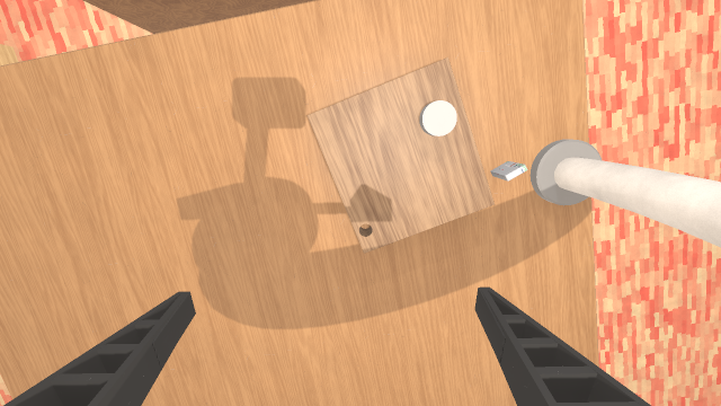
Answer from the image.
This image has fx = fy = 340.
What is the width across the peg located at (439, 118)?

4.2 centimetres

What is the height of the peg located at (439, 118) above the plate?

2.0 centimetres

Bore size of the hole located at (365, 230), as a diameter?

1.8 centimetres

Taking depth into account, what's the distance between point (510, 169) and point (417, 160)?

12.1 centimetres

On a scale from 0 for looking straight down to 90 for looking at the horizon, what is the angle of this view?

12 deg

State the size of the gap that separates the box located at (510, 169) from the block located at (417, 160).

1.9 centimetres

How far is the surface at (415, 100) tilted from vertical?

90 deg

